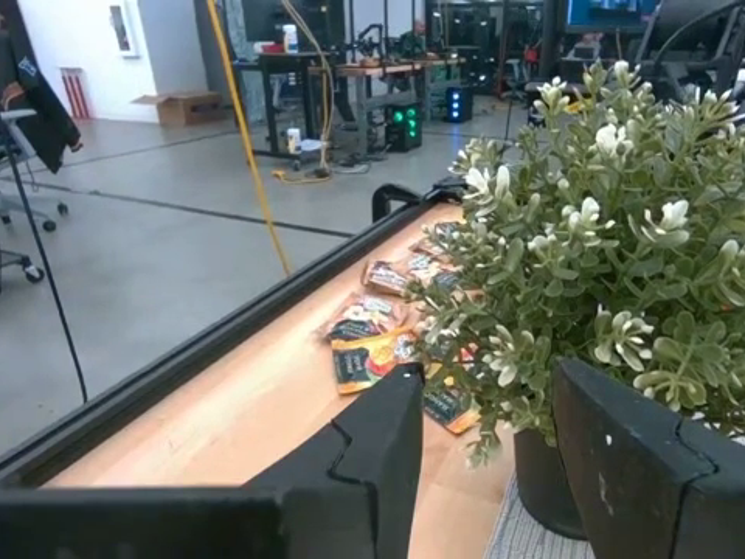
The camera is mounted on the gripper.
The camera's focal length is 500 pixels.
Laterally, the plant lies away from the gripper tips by 2.6 in to the right.
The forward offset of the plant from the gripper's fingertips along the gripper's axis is 2.9 in.
